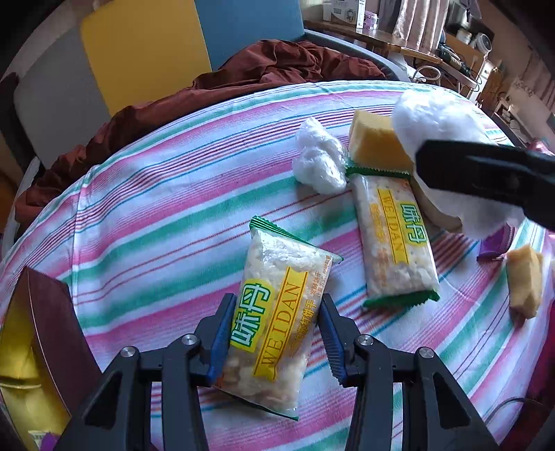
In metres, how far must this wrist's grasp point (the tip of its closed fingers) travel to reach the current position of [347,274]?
0.049

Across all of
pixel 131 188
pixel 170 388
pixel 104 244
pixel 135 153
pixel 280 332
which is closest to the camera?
pixel 170 388

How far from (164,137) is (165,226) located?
12.7cm

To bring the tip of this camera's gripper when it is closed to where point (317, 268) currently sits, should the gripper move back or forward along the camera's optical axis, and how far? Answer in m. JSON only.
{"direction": "back", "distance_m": 0.025}

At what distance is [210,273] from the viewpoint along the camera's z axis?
0.440ft

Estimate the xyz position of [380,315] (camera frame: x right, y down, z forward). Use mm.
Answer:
(68, 48, 120)

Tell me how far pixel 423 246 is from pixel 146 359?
0.541 ft

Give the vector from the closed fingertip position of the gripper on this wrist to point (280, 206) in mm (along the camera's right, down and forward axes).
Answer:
(3, -61, 25)

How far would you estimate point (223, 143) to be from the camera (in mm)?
187

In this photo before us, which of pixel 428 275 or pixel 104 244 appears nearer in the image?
pixel 428 275

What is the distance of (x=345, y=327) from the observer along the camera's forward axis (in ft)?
0.273

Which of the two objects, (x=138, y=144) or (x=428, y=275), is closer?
(x=428, y=275)

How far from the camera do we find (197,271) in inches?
5.30

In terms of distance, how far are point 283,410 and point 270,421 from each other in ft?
0.097

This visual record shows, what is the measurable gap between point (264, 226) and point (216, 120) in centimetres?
16.4

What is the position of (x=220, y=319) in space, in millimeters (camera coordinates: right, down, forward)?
(-25, 35, 88)

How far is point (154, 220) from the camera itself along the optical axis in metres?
0.152

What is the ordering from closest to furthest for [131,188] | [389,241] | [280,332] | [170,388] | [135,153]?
[170,388] < [280,332] < [389,241] < [131,188] < [135,153]

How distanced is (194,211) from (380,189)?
143 mm

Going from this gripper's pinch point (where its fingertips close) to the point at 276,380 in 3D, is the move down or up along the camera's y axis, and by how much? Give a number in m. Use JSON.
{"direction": "down", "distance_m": 0.030}

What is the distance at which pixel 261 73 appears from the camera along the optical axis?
296 millimetres

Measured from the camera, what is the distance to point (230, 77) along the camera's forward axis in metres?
0.300

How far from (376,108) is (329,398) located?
12.34 inches

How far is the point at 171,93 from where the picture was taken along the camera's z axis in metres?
0.521

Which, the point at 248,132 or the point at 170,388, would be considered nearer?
the point at 170,388

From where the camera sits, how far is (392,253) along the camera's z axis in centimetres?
11.9

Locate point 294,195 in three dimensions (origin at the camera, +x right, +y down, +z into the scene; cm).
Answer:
(1.4, -3.6, 15.9)
